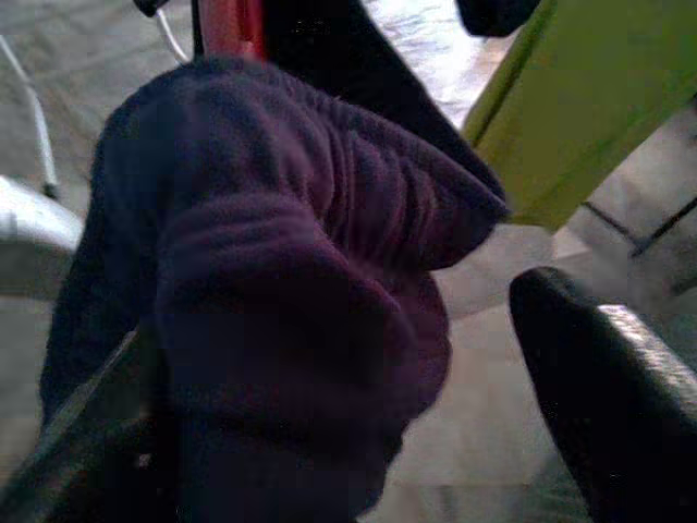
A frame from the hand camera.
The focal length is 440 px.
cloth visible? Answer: yes
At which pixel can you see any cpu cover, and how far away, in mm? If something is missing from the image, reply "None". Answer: None
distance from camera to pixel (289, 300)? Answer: 66 mm
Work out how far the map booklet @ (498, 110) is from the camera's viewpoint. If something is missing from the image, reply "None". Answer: None
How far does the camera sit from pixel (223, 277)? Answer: 63 mm
